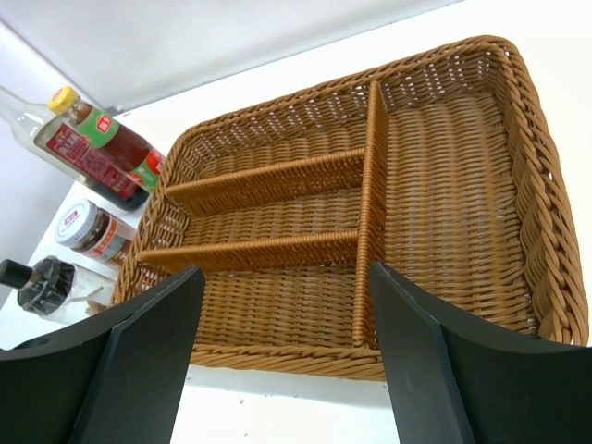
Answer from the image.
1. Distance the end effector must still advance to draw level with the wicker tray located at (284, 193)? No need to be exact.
approx. 0.20 m
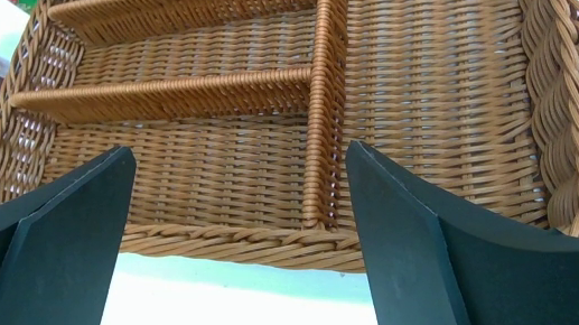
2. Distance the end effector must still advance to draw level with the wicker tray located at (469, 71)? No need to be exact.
approx. 0.10 m
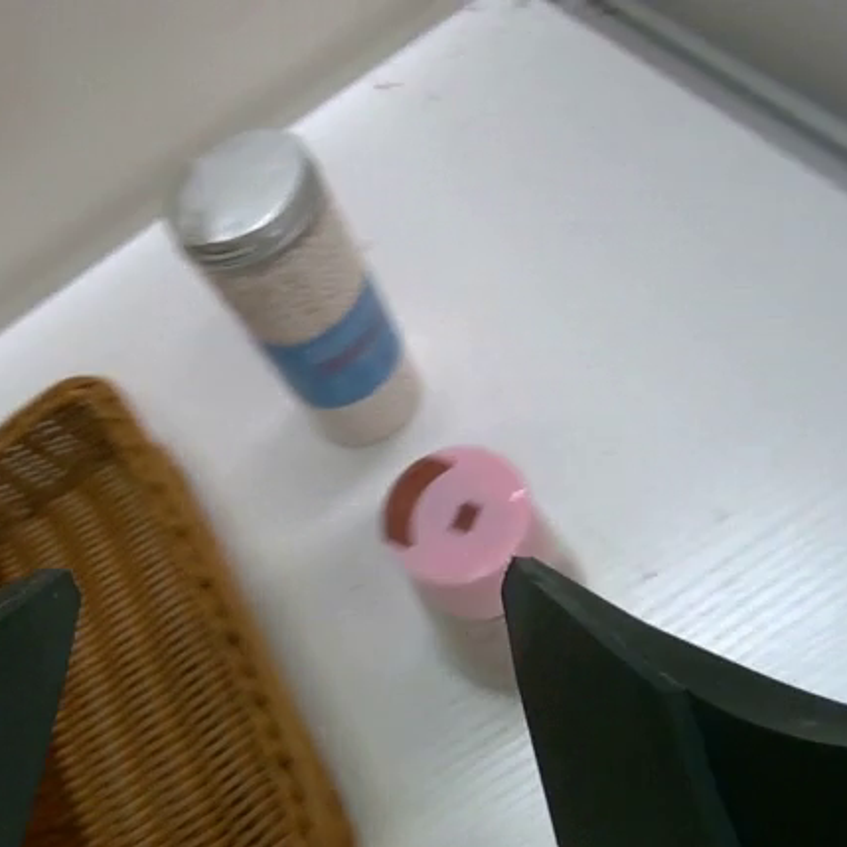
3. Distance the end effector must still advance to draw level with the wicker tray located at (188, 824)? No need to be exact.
approx. 0.02 m
